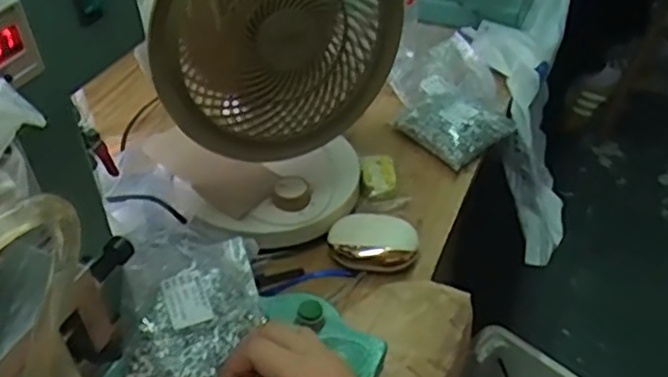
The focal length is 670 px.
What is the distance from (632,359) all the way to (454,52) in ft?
3.151

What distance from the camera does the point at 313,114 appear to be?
0.630 metres

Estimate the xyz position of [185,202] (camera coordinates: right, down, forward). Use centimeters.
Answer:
(-14.9, 1.4, 67.1)

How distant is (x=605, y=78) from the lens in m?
2.154

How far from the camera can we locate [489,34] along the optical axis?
975 millimetres

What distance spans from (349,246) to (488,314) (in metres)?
1.046

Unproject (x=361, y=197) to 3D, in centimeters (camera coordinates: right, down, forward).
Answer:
(3.0, 1.0, 73.0)

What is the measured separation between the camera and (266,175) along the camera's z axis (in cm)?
68.7

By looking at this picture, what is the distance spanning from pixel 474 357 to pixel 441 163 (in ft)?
1.592

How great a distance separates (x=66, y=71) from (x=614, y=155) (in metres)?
2.067

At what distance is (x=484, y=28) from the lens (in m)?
1.002

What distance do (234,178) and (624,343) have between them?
47.37 inches

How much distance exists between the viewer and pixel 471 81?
0.869 m

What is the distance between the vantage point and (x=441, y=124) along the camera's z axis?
30.66 inches

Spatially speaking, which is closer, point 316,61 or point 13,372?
point 13,372

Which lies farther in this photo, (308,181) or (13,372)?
(308,181)

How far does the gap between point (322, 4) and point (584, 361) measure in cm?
117.6

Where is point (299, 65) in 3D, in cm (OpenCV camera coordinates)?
(-3.0, -10.8, 59.1)

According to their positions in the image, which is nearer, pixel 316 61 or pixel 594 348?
pixel 316 61

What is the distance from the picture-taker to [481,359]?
1149 mm

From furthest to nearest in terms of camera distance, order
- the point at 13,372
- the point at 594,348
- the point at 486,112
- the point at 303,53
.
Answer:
1. the point at 594,348
2. the point at 486,112
3. the point at 303,53
4. the point at 13,372

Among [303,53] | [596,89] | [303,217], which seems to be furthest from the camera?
[596,89]

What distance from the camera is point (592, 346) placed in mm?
1508
